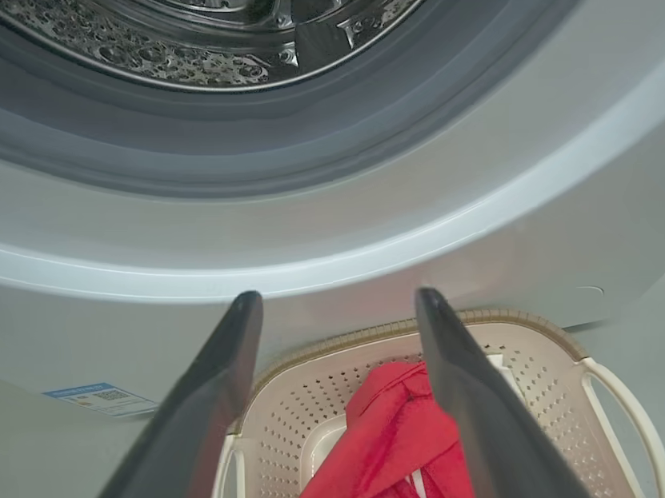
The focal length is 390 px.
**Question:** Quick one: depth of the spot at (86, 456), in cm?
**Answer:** 39.1 cm

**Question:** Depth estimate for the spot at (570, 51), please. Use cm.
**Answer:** 18.8 cm

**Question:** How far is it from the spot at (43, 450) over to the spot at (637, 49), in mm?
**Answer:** 585 mm

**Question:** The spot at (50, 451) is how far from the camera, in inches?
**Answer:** 15.4 in

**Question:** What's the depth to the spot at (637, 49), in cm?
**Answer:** 18.4 cm

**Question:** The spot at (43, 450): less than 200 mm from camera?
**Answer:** no

